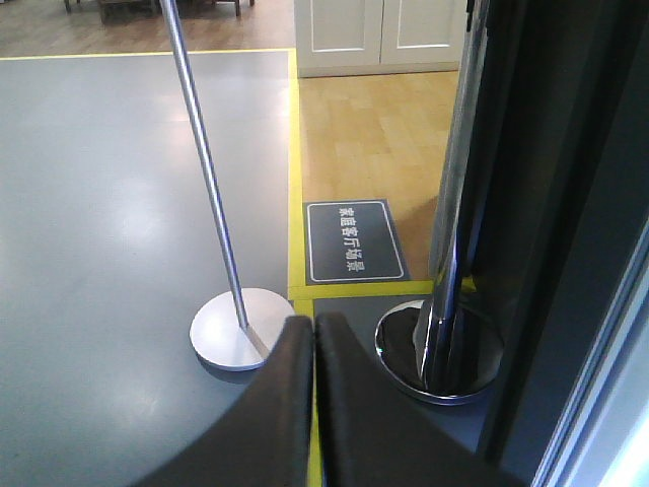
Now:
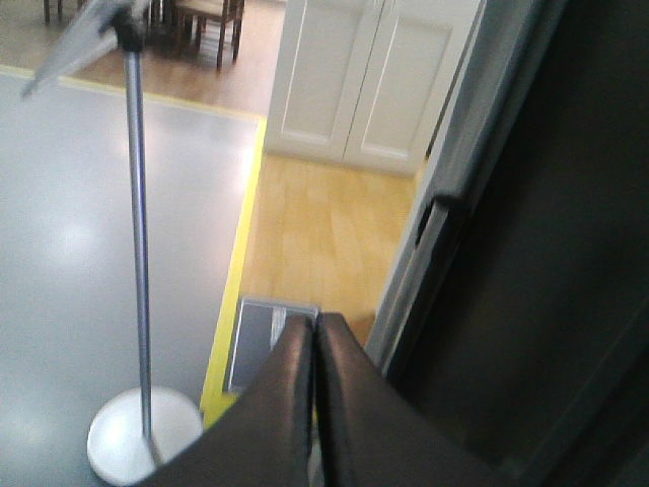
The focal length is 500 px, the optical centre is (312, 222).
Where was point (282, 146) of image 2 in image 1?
[315, 65]
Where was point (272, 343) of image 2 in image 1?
[344, 237]
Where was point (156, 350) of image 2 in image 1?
[236, 259]
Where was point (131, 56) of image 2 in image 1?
out of view
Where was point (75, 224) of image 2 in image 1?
[136, 171]
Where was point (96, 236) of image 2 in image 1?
[158, 177]
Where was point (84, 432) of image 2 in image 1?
[186, 332]
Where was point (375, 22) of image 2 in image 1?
out of view
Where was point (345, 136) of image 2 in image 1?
[378, 41]
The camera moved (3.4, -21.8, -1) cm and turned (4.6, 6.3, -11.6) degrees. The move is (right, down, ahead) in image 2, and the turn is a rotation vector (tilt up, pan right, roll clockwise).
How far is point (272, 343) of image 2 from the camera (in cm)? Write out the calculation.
In image 1: (344, 237)
Lens distortion: small
Without the rotation = (344, 237) rotated by (-4.6, -6.3, 11.6) degrees = (282, 278)
Disparity in y = 278 - 343 = -65 px
Pixels from centre = 278 - 222 = 56 px
Depth = (focal length * move down - pixels from centre * move ahead) / disparity = (500 * (-21.8) - 56 * (-1)) / (-65) = (-10900 - (-56)) / (-65) = -10844 / (-65) = 166.8 cm
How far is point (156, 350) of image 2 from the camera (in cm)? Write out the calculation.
In image 1: (236, 259)
Lens distortion: small
Without the rotation = (236, 259) rotated by (-4.6, -6.3, 11.6) degrees = (168, 279)
Disparity in y = 279 - 350 = -71 px
Pixels from centre = 279 - 222 = 57 px
Depth = (focal length * move down - pixels from centre * move ahead) / disparity = (500 * (-21.8) - 57 * (-1)) / (-71) = (-10900 - (-57)) / (-71) = -10843 / (-71) = 152.7 cm
